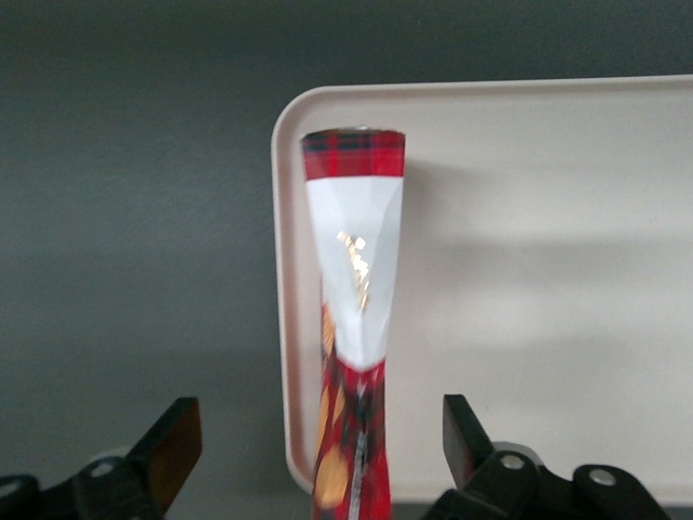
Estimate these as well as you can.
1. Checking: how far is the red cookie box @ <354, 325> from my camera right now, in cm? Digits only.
16
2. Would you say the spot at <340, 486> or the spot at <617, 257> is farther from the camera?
spot at <617, 257>
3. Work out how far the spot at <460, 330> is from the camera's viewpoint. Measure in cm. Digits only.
27
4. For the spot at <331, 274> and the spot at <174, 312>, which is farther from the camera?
spot at <174, 312>
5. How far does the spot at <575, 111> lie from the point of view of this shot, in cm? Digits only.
24
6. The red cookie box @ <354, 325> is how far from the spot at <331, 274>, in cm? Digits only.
2
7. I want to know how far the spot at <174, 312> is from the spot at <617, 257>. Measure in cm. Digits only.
28
